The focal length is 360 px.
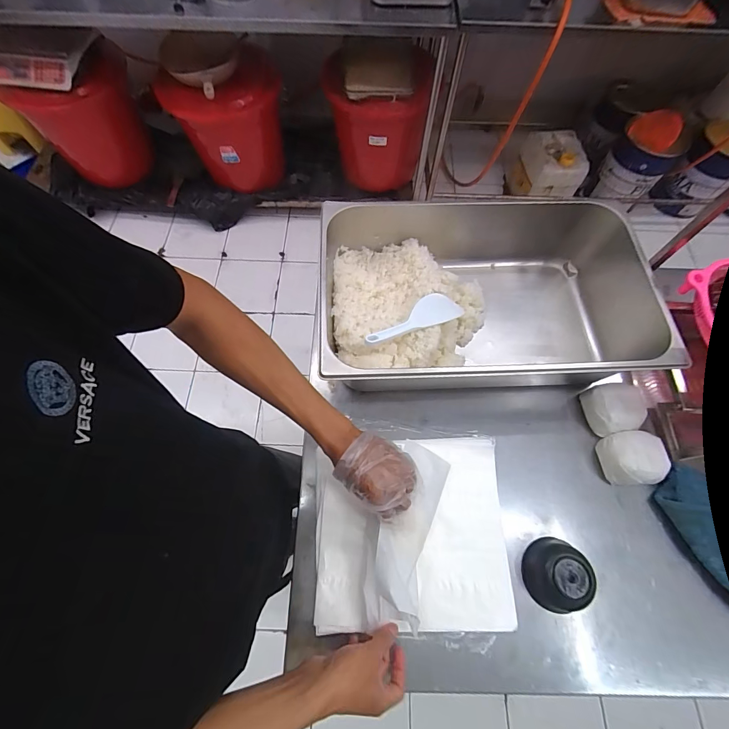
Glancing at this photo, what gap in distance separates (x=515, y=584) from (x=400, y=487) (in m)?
0.24

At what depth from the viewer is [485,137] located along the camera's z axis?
220.5cm

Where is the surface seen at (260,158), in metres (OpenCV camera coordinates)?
(-0.453, -0.895, 1.547)

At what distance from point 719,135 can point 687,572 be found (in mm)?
1977

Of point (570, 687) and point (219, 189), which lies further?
point (219, 189)

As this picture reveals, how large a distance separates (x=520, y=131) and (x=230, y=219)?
62.10 inches

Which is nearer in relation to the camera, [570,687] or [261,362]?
[261,362]

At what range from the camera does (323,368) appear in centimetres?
49.2

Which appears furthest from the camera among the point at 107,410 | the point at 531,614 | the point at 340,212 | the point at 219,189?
the point at 219,189

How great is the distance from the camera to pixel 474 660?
18.85 inches

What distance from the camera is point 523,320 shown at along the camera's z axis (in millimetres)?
704

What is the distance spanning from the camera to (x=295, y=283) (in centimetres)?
191.9

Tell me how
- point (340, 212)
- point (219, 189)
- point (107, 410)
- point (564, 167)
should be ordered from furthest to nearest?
point (219, 189), point (564, 167), point (340, 212), point (107, 410)

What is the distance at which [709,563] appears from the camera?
522 mm

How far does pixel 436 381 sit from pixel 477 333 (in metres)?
0.15

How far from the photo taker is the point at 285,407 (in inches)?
17.91

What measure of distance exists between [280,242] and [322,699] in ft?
5.82

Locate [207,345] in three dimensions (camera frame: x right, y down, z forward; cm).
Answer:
(-17.4, -2.1, 39.8)

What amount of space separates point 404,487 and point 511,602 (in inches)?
9.34

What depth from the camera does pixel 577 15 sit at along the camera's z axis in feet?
4.05

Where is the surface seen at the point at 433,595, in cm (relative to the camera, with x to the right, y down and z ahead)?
(9.8, 32.6, 51.4)

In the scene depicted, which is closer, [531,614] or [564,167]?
[531,614]

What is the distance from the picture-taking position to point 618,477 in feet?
1.84
